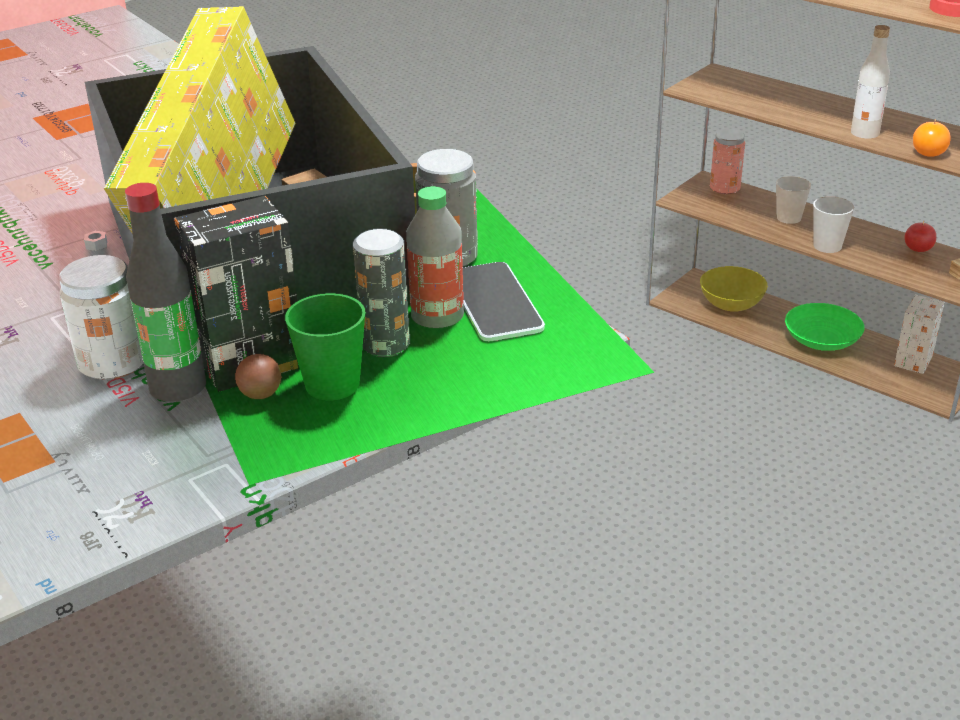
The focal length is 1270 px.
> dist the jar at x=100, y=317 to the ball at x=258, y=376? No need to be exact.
Best guess: 0.2 m.
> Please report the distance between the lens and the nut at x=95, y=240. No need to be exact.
It's roughly 1.6 m from the lens.
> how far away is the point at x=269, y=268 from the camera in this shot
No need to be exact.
About 1.3 m.
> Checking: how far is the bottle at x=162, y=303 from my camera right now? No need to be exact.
I'd say 1.3 m.
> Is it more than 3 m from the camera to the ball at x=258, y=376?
no
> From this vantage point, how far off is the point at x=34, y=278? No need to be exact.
Somewhere near 1.5 m.
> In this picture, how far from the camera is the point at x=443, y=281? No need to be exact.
Somewhere near 1.4 m.
